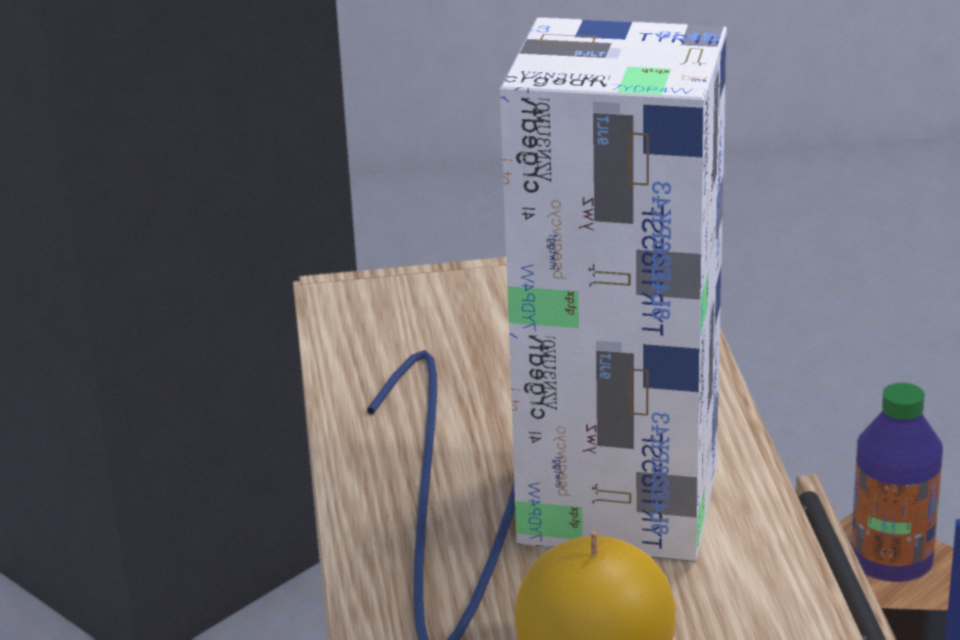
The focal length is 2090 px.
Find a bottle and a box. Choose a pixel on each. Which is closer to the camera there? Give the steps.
Bottle: at (897, 489), depth ≈ 152.1 cm
Box: at (614, 279), depth ≈ 81.7 cm
Depths: 81.7 < 152.1
Closer: box
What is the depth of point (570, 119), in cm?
78.7
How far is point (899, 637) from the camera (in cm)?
149.3
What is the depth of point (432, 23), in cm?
411.2
